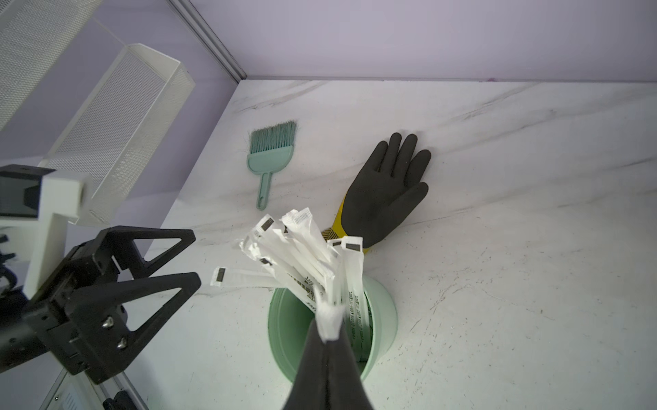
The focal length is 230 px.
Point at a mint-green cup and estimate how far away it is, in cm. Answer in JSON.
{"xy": [291, 316], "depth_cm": 24.3}
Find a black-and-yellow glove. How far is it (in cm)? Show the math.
Pixel: (386, 191)
Opposite edges: (356, 177), (409, 213)
Size in the image = √((409 − 356)² + (213 − 177)²) = 64 px
Actual size ≈ 10.6 cm
Distance from the camera = focal length × actual size ÷ size in the image = 230 × 10.6 ÷ 64 = 38.1 cm
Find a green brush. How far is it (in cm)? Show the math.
Pixel: (272, 140)
Opposite edges: (263, 209), (273, 125)
Size in the image = √((273 − 263)² + (209 − 125)²) = 85 px
Actual size ≈ 18.9 cm
Distance from the camera = focal length × actual size ÷ size in the image = 230 × 18.9 ÷ 85 = 51.1 cm
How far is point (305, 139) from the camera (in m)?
0.497
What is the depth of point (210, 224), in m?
0.516
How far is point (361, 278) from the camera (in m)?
0.182
